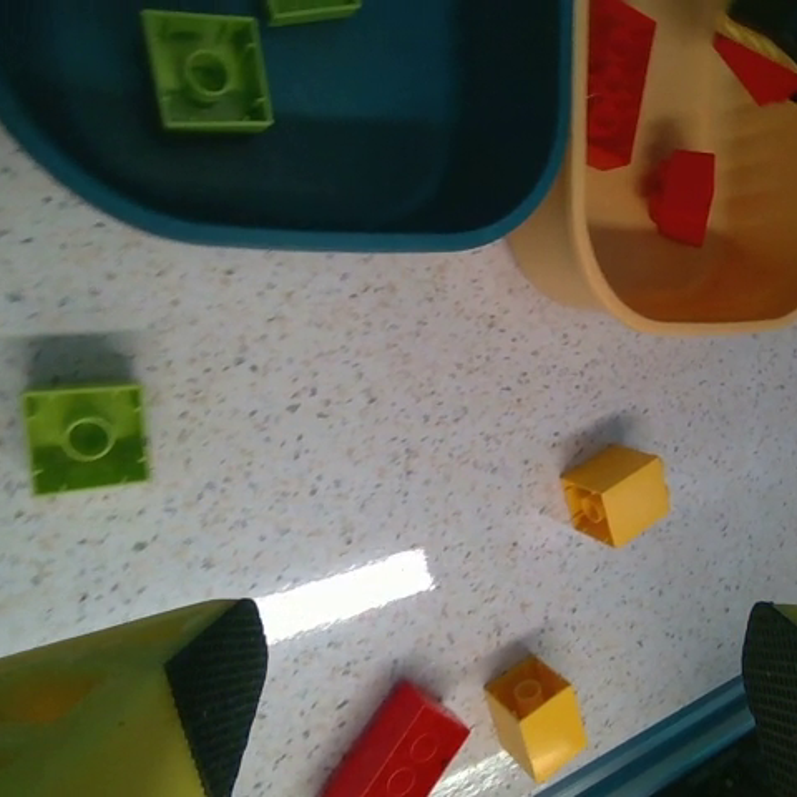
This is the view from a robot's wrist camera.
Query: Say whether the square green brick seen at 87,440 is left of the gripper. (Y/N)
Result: Y
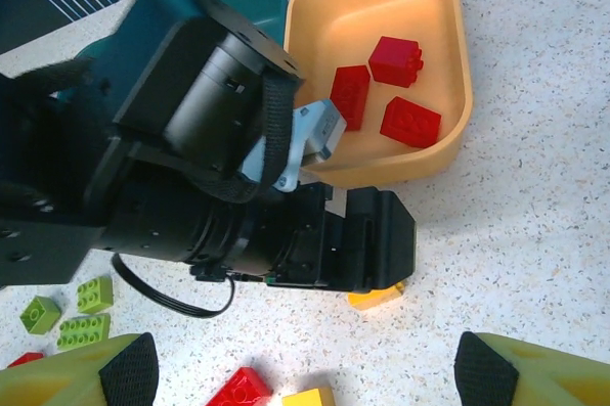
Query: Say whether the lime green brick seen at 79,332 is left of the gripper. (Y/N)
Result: Y
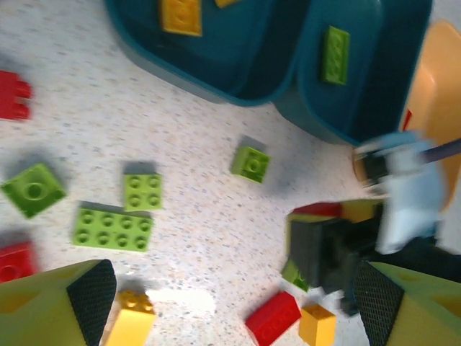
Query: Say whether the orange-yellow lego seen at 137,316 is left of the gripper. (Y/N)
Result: Y
